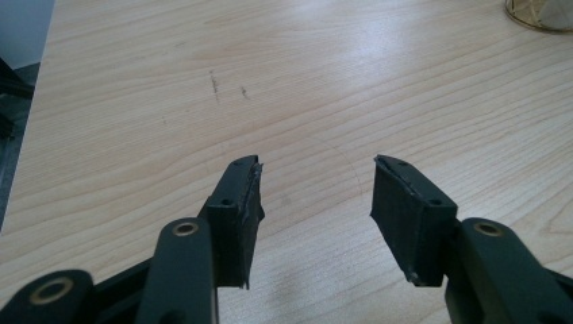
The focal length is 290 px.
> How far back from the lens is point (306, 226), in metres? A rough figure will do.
About 0.16m from the camera.
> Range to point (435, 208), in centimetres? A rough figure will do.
Around 7cm.
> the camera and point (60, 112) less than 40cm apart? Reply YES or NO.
YES
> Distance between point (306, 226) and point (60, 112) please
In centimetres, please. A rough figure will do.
Around 22cm.
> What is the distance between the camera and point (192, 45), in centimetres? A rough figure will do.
Looks like 27cm.
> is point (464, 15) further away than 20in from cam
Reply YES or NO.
NO
